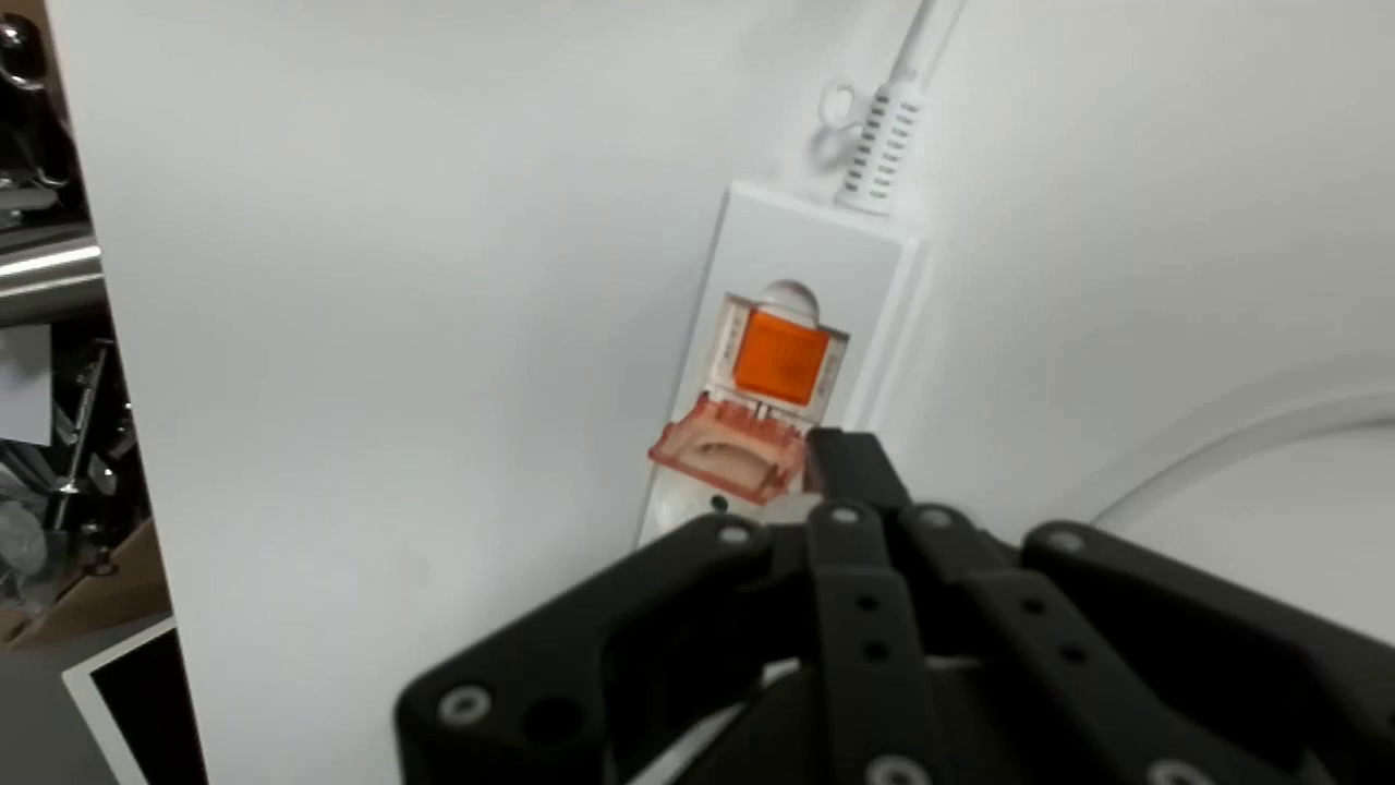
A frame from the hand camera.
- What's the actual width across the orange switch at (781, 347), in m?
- Close to 0.020 meters.
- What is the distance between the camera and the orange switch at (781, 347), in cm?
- The camera is 20.0 centimeters from the orange switch at (781, 347).
